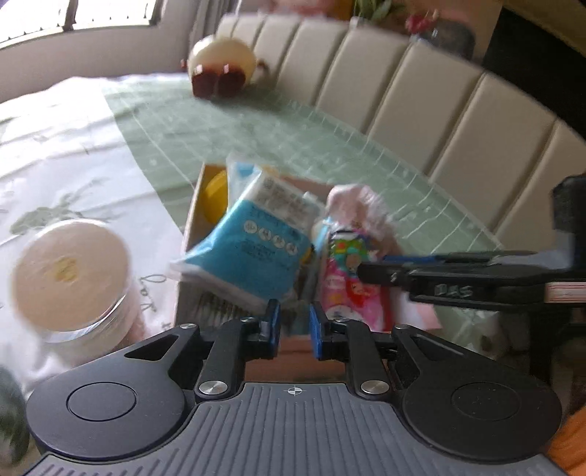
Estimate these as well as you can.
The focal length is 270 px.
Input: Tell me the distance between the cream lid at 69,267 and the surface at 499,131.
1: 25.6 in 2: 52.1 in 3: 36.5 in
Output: 1
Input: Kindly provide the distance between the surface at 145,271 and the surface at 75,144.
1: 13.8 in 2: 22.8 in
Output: 1
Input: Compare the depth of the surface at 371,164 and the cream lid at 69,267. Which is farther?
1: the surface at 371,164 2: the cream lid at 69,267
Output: 1
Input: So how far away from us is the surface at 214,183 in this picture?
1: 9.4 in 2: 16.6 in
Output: 1
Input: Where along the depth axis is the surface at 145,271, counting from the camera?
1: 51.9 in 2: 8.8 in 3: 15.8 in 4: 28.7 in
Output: 2
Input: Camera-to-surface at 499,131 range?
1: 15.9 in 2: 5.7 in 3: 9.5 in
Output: 1
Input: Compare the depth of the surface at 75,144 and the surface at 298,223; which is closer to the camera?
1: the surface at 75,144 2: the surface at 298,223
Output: 2
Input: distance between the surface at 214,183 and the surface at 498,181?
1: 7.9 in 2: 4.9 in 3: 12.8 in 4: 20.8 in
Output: 4
